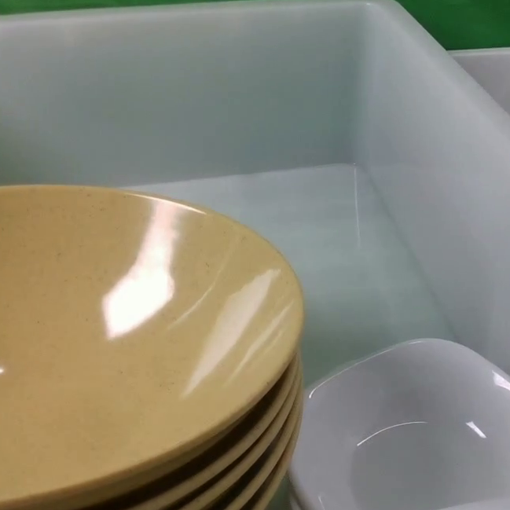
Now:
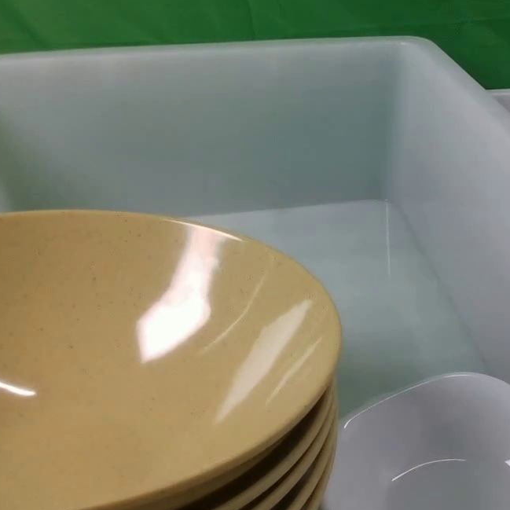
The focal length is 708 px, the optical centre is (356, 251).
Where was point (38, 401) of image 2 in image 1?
[8, 378]
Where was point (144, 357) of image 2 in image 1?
[112, 332]
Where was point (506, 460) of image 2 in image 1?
[467, 422]
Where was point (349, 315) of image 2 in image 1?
[317, 281]
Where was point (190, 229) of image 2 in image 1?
[154, 203]
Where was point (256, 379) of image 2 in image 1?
[223, 353]
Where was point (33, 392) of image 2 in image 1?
[1, 369]
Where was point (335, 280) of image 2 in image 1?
[304, 246]
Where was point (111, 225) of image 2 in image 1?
[74, 201]
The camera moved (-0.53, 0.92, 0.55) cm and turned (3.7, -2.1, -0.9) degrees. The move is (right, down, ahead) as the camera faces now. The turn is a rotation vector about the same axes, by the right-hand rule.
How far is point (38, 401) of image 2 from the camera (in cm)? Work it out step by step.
Same point in image 1: (8, 378)
Lens distortion: small
With the camera's turn undone = (8, 378) rotated by (-3.7, 2.1, 0.9) degrees = (33, 418)
Shift in y = 418 − 401 = 17 px
Pixels from centre = 418 − 251 = 167 px
Depth = (focal length × move down − pixels from centre × move ahead) ÷ shift = (708 × 0.92 − 167 × 0.55) ÷ 17 = (651.36 − 91.85) ÷ 17 = 559.51 ÷ 17 = 32.9 cm
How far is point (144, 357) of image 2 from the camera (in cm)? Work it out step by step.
Same point in image 1: (112, 332)
Lens distortion: small
With the camera's turn undone = (112, 332) rotated by (-3.7, 2.1, 0.9) degrees = (137, 374)
Shift in y = 374 − 357 = 17 px
Pixels from centre = 374 − 251 = 123 px
Depth = (focal length × move down − pixels from centre × move ahead) ÷ shift = (708 × 0.92 − 123 × 0.55) ÷ 17 = (651.36 − 67.65) ÷ 17 = 583.71 ÷ 17 = 34.3 cm
